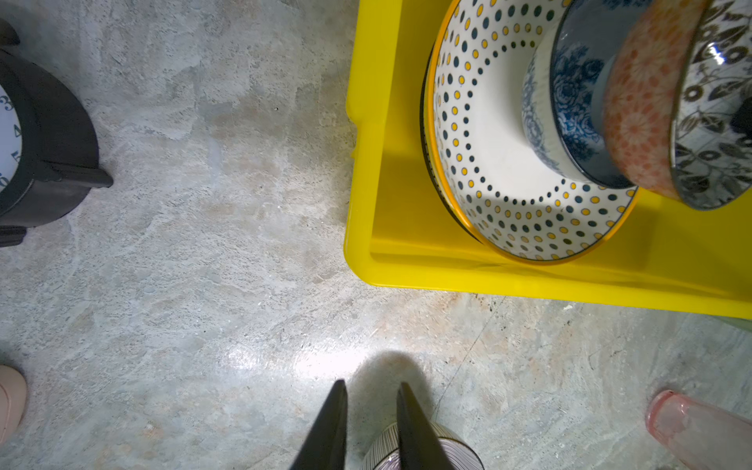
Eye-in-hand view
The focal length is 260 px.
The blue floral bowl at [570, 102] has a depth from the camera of 14.8 centimetres.
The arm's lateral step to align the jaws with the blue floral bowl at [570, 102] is 11.4 centimetres right.
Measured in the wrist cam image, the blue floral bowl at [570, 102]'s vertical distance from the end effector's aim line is 8.7 centimetres up.
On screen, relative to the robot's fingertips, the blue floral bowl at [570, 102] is higher.
